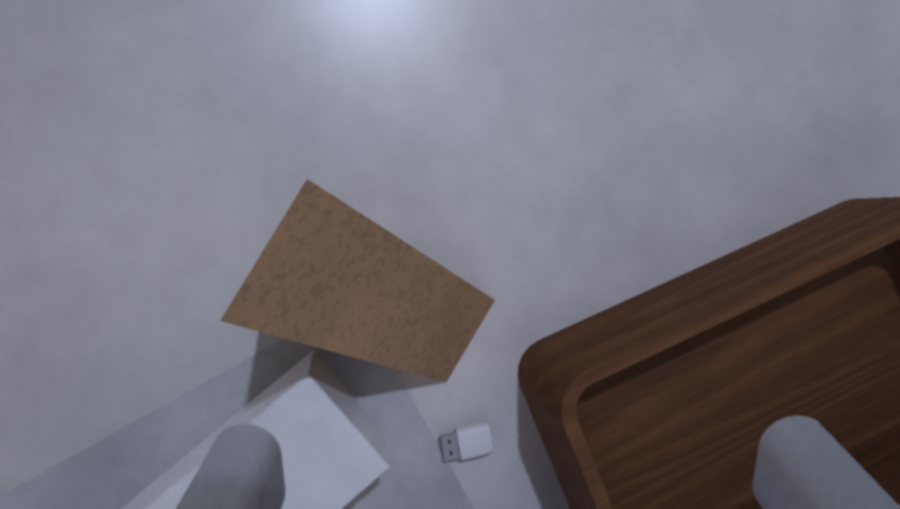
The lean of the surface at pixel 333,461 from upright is 90 degrees.
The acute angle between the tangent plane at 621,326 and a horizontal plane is 90 degrees.
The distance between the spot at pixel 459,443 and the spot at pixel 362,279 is 5.4 inches.
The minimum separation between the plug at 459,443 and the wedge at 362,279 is 1.0 inches.
